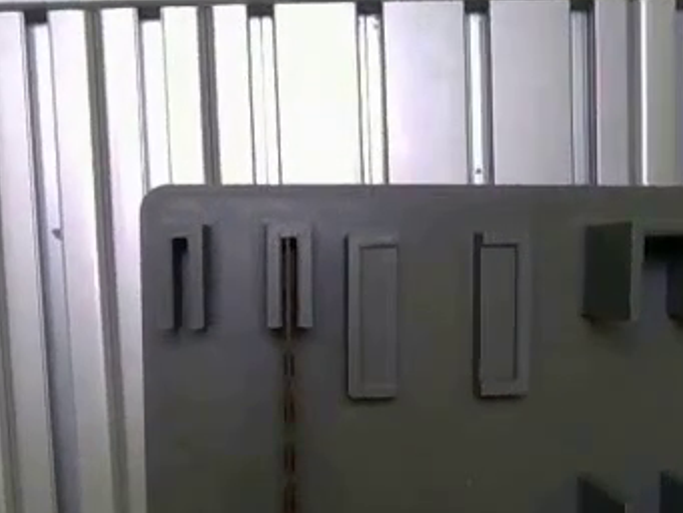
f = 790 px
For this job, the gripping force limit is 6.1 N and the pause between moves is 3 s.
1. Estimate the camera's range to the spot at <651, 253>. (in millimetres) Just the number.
294
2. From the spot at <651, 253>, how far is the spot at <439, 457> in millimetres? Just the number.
107
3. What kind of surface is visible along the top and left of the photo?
It is a silvery, metallic-looking surface with long parallel grooves.
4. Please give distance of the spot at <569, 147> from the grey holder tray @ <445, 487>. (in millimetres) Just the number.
133
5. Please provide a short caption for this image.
A fixture with raised slots and rectangular frames, seen from a robot's wrist or hand-held gripper camera.
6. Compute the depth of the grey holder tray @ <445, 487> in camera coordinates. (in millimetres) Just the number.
286
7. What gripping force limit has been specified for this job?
The specified gripping force limit is 6.1 N.
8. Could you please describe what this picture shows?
The picture shows a dark grey panel with a rounded corner, raised slots and rectangular frames, with a thin brownish strip running down from one slot, against a grooved silvery background.
